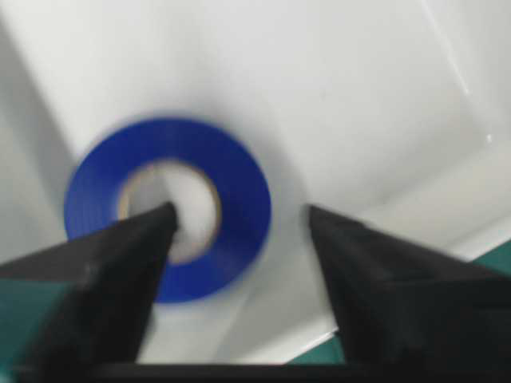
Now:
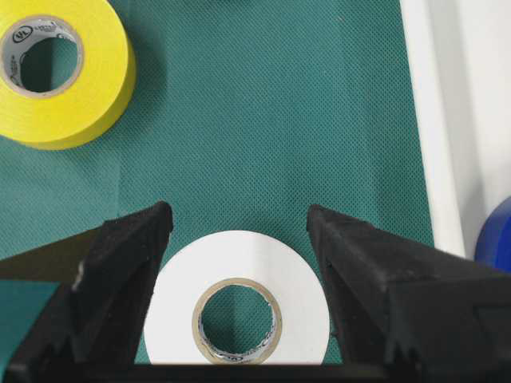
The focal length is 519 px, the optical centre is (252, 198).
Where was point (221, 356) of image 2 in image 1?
out of view
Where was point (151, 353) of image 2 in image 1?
out of view
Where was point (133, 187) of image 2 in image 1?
out of view
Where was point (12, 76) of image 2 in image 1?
out of view
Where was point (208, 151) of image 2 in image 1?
out of view
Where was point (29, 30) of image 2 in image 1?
out of view
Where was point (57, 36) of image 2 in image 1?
out of view
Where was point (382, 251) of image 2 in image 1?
on the gripper
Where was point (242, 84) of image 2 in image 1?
out of view
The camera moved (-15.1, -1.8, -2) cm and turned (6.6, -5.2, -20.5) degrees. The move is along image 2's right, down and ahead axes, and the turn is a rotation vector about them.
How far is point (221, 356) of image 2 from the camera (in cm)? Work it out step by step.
Same point in image 1: out of view, so can't triangulate
Estimated depth ≈ 21.8 cm
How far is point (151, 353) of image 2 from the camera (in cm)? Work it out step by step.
Same point in image 1: out of view, so can't triangulate
Estimated depth ≈ 21.2 cm
